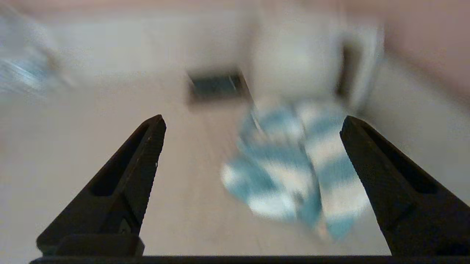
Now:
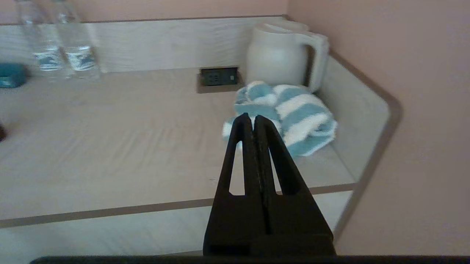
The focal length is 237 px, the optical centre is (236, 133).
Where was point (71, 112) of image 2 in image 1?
[17, 147]
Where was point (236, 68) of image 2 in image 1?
[236, 66]
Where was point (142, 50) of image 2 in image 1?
[114, 51]
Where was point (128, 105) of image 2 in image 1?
[96, 130]
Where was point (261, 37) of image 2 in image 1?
[274, 30]
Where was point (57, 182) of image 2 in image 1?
out of view
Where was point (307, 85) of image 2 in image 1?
[344, 95]
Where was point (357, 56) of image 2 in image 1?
[443, 58]
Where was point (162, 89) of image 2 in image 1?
[141, 104]
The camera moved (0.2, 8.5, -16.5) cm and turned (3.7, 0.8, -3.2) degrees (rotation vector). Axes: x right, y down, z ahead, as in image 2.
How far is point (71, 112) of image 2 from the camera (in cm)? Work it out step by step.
Match in image 1: (17, 147)
Lens distortion: small
Corrected for the turn = (17, 147) rotated by (-3.7, -0.8, 3.2) degrees = (9, 150)
Parallax in x = 9 − 71 = -62 px
Pixels from centre = 9 − 236 = -227 px
Depth = (focal length × move right − pixels from centre × move ahead) / parallax = (237 × 0.2 − (-227) × (-16.5)) / (-62) = (47.4 − 3745.5) / (-62) = -3698.1 / (-62) = 59.6 cm
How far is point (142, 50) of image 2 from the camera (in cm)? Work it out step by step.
Match in image 1: (114, 51)
Lens distortion: small
Corrected for the turn = (114, 51) rotated by (-3.7, -0.8, 3.2) degrees = (117, 61)
Parallax in x = 117 − 142 = -25 px
Pixels from centre = 117 − 236 = -119 px
Depth = (focal length × move right − pixels from centre × move ahead) / parallax = (237 × 0.2 − (-119) × (-16.5)) / (-25) = (47.4 − 1963.5) / (-25) = -1916.1 / (-25) = 76.6 cm
